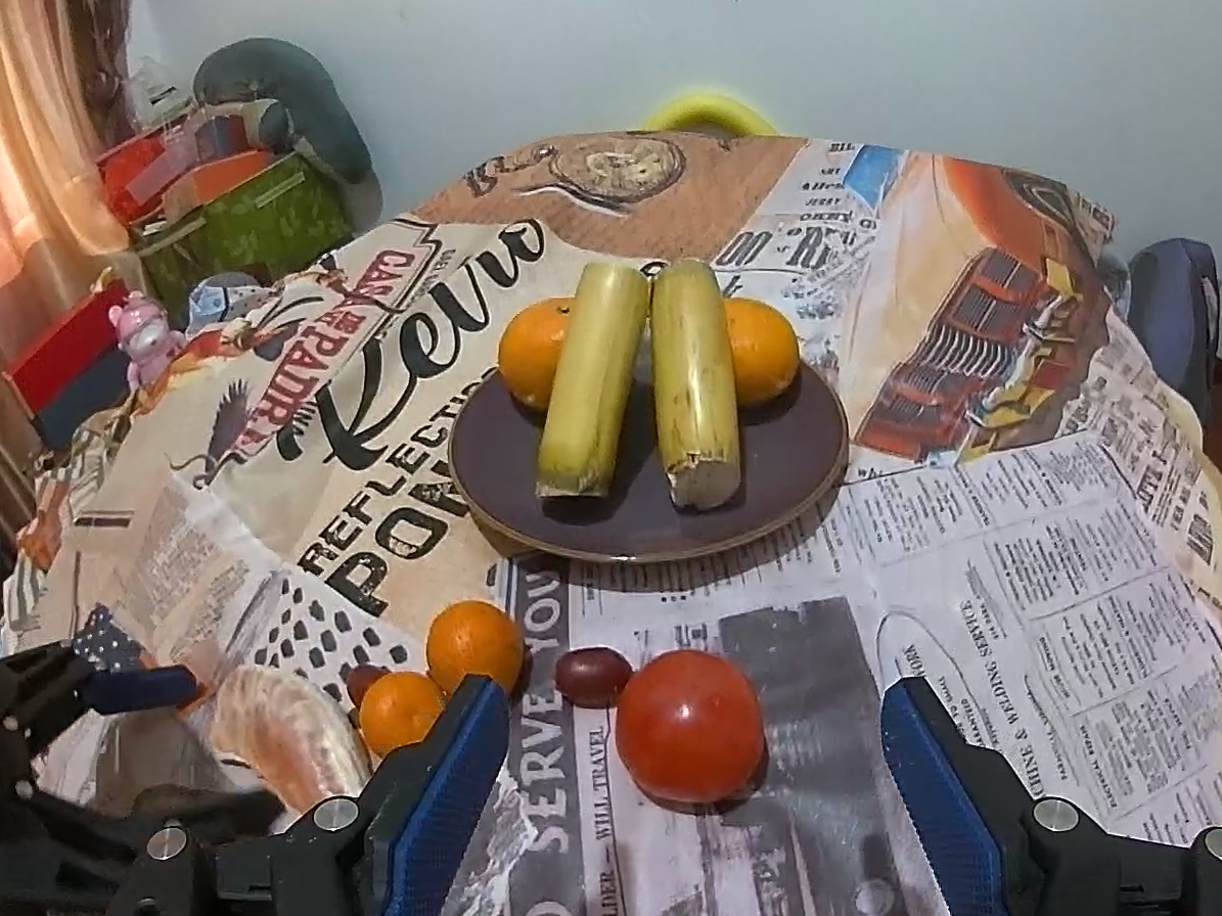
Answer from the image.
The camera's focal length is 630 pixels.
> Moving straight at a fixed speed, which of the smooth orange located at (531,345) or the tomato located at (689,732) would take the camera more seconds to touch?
the smooth orange
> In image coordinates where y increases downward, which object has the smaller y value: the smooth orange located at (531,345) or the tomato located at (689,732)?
the smooth orange
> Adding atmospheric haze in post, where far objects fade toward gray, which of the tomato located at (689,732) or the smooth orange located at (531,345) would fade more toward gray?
the smooth orange
